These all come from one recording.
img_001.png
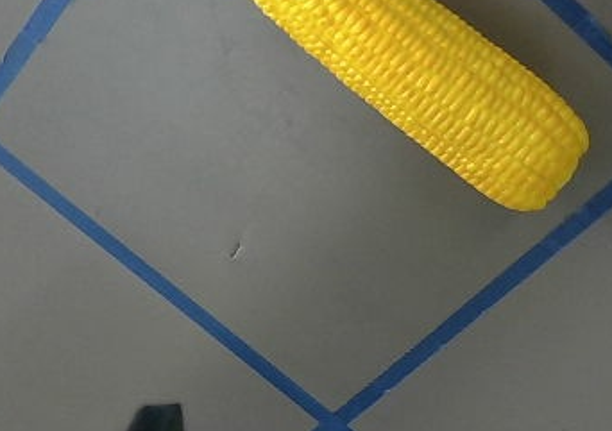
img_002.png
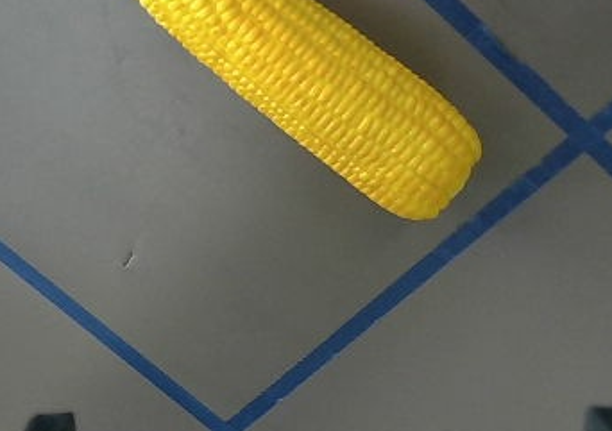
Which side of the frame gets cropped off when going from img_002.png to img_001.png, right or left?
Right.
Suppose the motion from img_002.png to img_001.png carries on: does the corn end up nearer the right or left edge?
Right.
